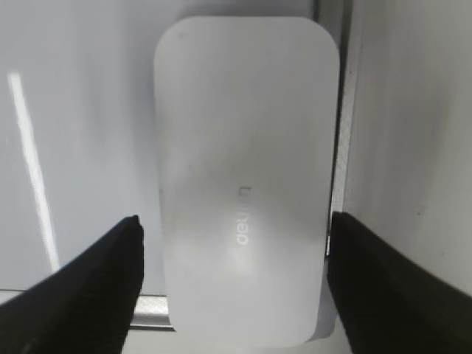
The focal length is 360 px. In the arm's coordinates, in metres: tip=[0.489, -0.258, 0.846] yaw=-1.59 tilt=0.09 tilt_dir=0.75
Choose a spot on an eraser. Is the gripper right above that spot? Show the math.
Eraser: at (247, 178)
Spot straight below the gripper: (235, 222)
Gap right in the image ~ 0.005 m
Gap up in the image ~ 0.017 m
Image right, in the arm's axes = (cos(yaw), sin(yaw)) = (cos(-1.59), sin(-1.59)) = (-0.019, -1.000)
Image up, in the arm's axes = (-sin(yaw), cos(yaw)) = (1.000, -0.019)
Move = gap right * image right + gap up * image up = 0.005 * (-0.019, -1.000) + 0.017 * (1.000, -0.019) = (0.017, -0.005) m
Target = tip + move = (0.489, -0.258) + (0.017, -0.005) = (0.506, -0.263) m
Length of the move = sqrt(0.017**2 + (-0.005)**2) = 0.018 m
Lined up (within 0.02 m)? 0.018 < 0.02, so yes
